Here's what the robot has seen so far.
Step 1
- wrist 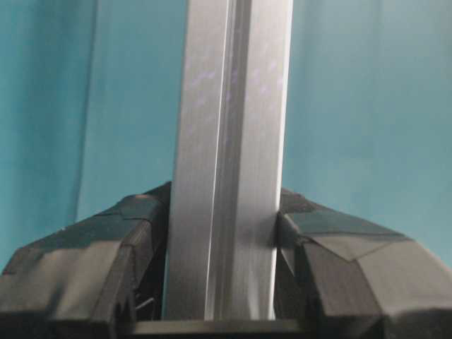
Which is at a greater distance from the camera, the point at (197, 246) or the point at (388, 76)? The point at (388, 76).
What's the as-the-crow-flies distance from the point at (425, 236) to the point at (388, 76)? Roughly 183mm.
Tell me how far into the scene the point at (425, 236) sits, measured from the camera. Roughly 497mm.
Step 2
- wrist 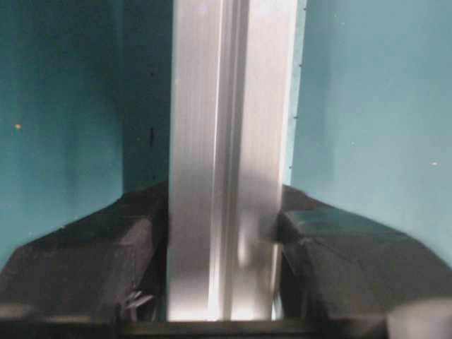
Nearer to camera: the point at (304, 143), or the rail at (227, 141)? The rail at (227, 141).
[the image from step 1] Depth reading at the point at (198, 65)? Roughly 118mm.
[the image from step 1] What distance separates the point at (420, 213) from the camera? Roughly 500mm.
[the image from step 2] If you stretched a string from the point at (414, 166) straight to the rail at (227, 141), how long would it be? Roughly 102mm.
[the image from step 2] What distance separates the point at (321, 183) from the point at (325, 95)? Roughly 36mm.
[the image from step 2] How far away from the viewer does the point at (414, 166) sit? Roughly 182mm.
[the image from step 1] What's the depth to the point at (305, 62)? Roughly 503mm.
